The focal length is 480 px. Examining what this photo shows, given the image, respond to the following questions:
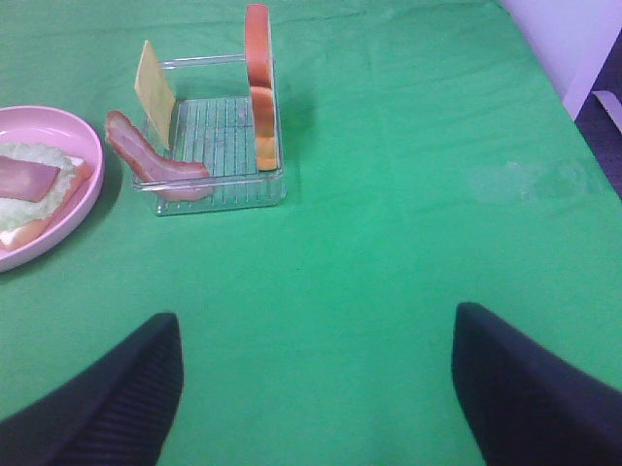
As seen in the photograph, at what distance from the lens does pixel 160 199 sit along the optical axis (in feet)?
1.52

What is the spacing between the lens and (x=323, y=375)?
35.6 centimetres

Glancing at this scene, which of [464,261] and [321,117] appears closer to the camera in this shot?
[464,261]

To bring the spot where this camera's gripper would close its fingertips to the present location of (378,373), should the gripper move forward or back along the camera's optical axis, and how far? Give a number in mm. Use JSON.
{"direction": "forward", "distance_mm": 235}

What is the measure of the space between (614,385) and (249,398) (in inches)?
10.15

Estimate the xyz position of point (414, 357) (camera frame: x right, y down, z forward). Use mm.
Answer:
(77, 106, 362)

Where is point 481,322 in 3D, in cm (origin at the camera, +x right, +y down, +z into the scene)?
(3.7, 2.3, 10.5)

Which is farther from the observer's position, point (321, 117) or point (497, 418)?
point (321, 117)

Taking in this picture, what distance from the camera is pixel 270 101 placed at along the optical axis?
42.5 centimetres

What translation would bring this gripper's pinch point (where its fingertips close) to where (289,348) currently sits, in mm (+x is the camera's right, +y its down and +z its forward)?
(-17, 70, 250)

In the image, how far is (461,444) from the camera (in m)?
0.33

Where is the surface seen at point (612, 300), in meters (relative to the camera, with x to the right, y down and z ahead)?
(0.238, 0.067, 0.388)

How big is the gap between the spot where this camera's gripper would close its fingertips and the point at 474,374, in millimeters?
38

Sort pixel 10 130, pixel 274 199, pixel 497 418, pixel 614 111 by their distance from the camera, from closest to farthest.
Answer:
pixel 497 418 → pixel 274 199 → pixel 10 130 → pixel 614 111

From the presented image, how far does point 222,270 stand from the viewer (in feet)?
1.36

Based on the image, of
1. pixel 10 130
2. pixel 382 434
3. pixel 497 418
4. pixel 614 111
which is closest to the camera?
pixel 497 418

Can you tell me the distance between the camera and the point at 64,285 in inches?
16.18

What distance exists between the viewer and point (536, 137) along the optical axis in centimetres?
51.0

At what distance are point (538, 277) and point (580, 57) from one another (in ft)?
1.02

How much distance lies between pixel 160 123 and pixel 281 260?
0.21 m

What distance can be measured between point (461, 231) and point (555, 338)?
114 millimetres

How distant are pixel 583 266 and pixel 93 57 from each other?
600 millimetres

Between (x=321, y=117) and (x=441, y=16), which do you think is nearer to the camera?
(x=321, y=117)

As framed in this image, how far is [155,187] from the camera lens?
1.418 feet

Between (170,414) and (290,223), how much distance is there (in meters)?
0.34

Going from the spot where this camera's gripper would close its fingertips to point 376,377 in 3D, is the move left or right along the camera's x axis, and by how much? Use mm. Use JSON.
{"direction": "right", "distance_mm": 47}

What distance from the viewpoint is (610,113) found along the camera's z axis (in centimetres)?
144.7
